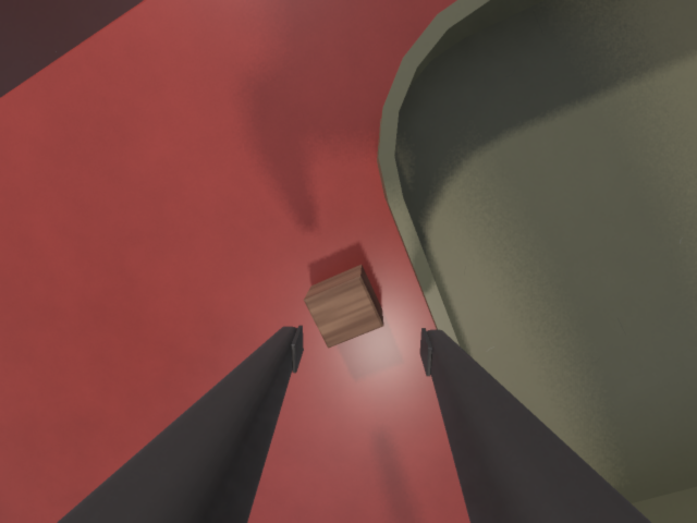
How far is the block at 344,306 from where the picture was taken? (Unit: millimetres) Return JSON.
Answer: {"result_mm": 181}
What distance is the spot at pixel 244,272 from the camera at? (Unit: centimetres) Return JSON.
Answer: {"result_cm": 20.8}
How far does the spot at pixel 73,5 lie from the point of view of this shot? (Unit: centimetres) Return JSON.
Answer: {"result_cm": 102.0}
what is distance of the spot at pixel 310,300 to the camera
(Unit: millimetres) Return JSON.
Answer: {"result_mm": 182}
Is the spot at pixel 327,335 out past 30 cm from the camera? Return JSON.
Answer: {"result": false}
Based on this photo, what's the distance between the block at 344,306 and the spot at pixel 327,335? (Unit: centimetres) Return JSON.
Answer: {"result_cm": 1.8}
